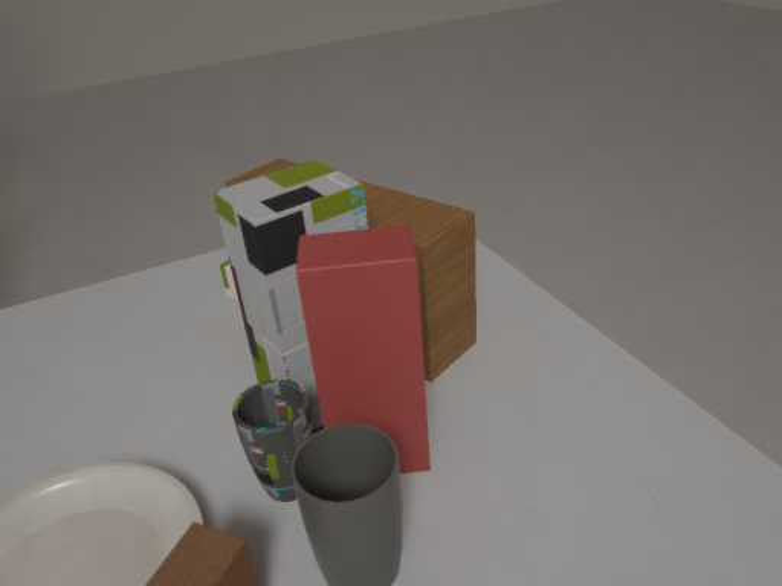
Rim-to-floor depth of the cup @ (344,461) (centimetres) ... 8.8
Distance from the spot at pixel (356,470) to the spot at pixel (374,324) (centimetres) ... 9.3
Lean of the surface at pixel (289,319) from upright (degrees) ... 0
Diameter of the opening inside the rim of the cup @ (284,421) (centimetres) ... 4.4
